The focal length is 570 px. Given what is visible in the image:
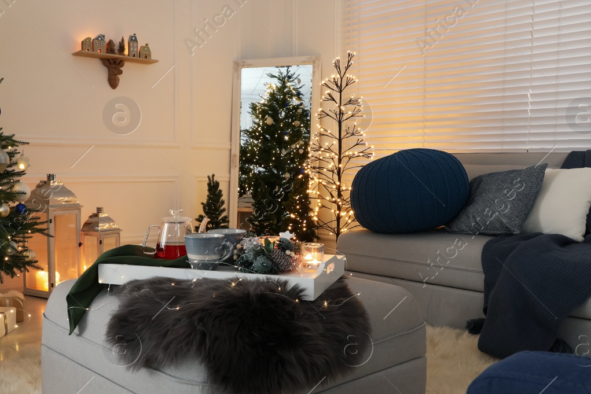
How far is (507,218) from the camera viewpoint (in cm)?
282

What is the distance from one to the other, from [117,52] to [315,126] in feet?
5.18

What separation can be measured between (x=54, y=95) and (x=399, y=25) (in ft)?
8.20

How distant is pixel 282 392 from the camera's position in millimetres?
1172

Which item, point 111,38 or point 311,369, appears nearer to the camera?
point 311,369

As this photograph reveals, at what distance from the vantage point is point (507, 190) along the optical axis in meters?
2.91

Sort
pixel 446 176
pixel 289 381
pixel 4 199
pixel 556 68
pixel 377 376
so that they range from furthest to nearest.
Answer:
1. pixel 556 68
2. pixel 446 176
3. pixel 4 199
4. pixel 377 376
5. pixel 289 381

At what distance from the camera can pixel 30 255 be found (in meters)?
2.52

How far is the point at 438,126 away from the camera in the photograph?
4.14 metres

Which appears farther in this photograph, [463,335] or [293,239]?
[463,335]

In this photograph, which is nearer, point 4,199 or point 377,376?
point 377,376

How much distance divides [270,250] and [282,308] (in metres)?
0.26

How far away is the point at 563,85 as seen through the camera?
11.8 ft

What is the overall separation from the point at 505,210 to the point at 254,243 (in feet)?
5.69

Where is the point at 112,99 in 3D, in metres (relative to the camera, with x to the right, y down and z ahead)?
(-1.32, -0.70, 4.02)

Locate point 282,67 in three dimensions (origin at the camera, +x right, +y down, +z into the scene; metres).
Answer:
(-0.11, -1.04, 4.64)

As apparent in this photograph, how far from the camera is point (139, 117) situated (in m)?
4.20

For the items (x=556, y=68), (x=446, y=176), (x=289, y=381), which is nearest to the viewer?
(x=289, y=381)

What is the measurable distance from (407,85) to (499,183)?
4.88 ft

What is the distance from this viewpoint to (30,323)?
2746 mm

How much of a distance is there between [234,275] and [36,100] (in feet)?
8.95

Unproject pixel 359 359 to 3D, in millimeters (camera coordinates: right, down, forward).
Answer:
(153, 396, 1380)

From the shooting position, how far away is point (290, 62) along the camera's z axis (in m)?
4.62
